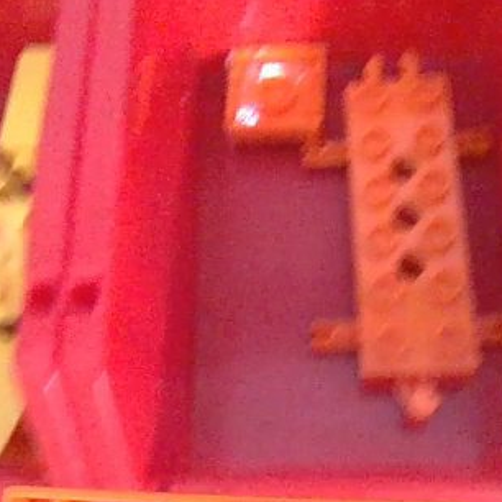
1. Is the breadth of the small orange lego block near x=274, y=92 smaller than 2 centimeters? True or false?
False.
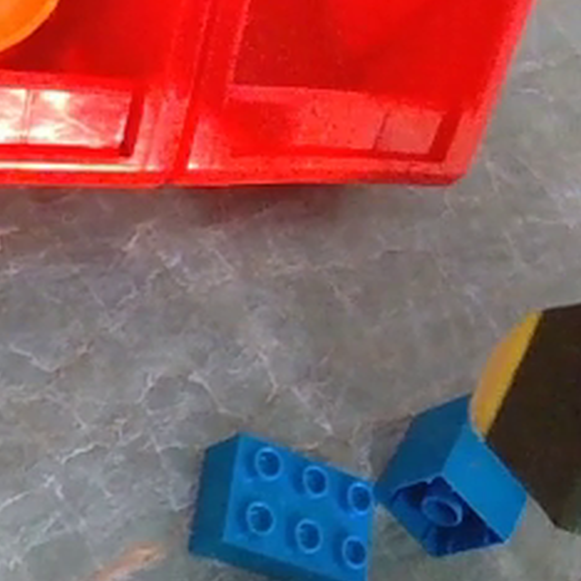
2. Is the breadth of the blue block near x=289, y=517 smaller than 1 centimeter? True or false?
False.
